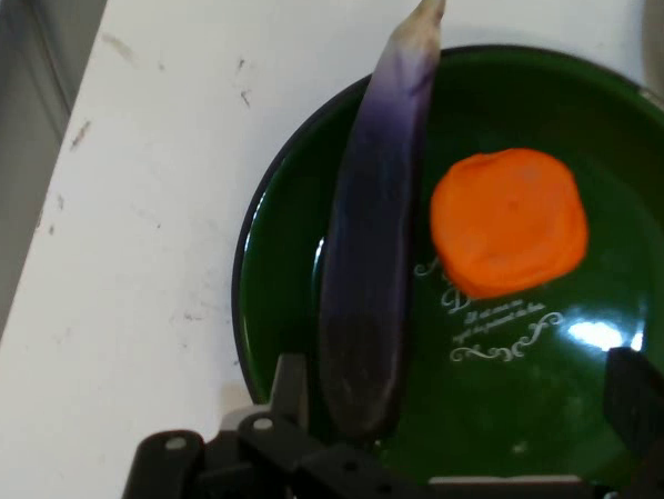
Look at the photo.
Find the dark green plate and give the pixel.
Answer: (280,248)
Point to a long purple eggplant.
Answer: (374,256)
